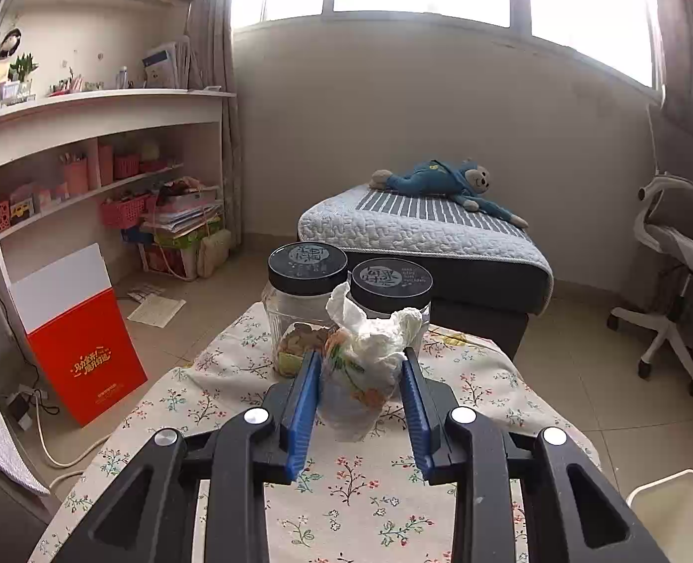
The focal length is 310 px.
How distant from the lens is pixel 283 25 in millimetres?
929

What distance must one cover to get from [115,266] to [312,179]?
38.06 inches

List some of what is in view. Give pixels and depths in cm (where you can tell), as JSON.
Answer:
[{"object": "red box", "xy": [83, 347]}, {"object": "low bed", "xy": [426, 238], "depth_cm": 59.2}, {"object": "flowered tablecloth", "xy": [356, 501], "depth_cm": 24.5}, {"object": "white bin", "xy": [679, 526]}]

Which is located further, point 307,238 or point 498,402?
point 307,238

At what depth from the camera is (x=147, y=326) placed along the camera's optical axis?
0.861m

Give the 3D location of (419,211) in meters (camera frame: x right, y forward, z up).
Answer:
(0.173, 0.708, 0.169)

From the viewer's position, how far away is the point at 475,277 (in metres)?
0.574

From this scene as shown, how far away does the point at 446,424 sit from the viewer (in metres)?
0.074

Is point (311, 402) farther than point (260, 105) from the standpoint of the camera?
No

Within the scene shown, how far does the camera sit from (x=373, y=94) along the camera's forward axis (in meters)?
1.004

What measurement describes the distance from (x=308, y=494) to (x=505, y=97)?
4.145 feet

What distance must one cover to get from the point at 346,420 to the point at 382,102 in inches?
45.90

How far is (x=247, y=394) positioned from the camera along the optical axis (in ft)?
1.160

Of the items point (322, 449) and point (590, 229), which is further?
point (590, 229)

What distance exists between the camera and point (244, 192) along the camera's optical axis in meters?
1.312

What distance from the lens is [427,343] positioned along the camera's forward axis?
1.481ft

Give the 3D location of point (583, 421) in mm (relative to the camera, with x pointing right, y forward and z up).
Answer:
(621, 565, -371)

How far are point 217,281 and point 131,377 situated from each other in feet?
1.918
